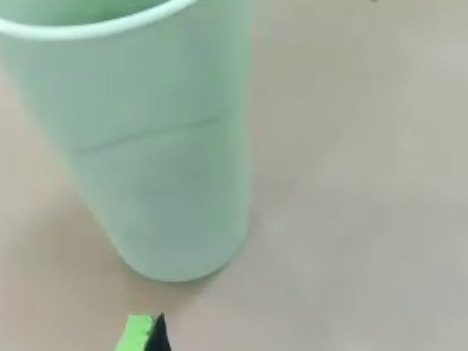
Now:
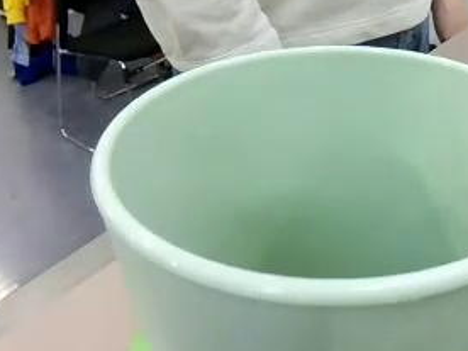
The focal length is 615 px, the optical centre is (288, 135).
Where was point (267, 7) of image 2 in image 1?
out of view
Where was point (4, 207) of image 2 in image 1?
out of view
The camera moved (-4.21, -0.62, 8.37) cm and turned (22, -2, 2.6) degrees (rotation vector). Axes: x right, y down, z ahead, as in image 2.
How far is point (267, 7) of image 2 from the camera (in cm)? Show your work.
In image 1: out of view, so can't triangulate
Depth by eye ~ 56.5 cm
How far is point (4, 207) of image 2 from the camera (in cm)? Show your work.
In image 1: out of view, so can't triangulate
Depth by eye ~ 185.0 cm
